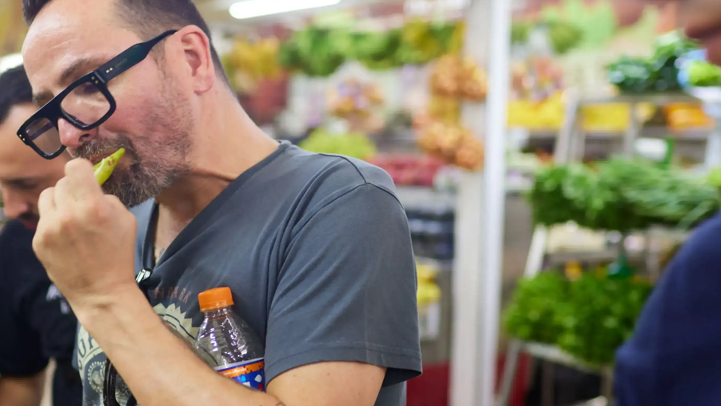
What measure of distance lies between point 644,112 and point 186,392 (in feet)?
14.0

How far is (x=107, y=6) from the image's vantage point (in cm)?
93

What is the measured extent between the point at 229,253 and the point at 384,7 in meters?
3.59

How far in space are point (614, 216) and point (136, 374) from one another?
215cm

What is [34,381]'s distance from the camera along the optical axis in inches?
59.4

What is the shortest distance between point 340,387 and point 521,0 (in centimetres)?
475

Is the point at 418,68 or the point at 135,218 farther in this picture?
the point at 418,68

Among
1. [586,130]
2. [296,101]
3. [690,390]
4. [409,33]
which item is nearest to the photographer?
[690,390]

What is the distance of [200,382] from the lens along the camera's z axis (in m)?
0.78

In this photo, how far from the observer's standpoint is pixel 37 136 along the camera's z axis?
37.7 inches

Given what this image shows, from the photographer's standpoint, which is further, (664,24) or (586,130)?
(664,24)

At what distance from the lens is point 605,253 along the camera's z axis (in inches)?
149

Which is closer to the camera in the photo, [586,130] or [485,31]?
[485,31]

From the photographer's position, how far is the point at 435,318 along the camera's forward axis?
3353 millimetres

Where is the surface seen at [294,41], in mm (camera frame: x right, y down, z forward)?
(-397, -966, 3952)

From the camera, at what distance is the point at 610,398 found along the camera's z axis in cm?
308

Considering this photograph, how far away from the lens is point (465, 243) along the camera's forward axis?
2999mm

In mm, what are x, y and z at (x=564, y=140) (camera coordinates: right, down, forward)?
(1057, -327, 3483)

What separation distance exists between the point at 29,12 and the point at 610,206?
216 centimetres

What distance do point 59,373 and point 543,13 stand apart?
15.2ft

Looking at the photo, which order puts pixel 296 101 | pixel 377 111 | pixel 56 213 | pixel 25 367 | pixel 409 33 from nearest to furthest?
pixel 56 213
pixel 25 367
pixel 409 33
pixel 377 111
pixel 296 101

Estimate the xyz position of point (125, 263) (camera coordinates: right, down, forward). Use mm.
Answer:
(-301, 77, 846)

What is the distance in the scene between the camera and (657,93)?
2.72 metres
